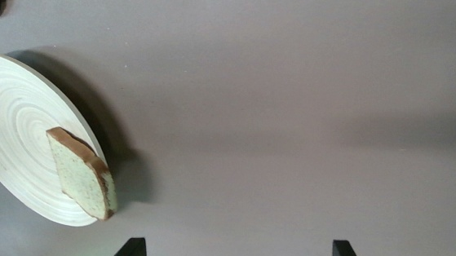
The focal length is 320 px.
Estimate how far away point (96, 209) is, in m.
0.444
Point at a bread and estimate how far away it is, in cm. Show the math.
Position in the image: (86, 178)
Edge pixels: (74, 136), (97, 219)
Size in pixels = √((97 − 74)² + (219 − 136)²) = 86 px
Physical size ≈ 12.3 cm
Distance from the camera = focal length × physical size / size in pixels = 320 × 12.3 / 86 = 45.8 cm
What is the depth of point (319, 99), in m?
0.325
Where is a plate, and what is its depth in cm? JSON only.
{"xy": [33, 105], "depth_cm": 46.7}
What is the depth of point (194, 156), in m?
0.420
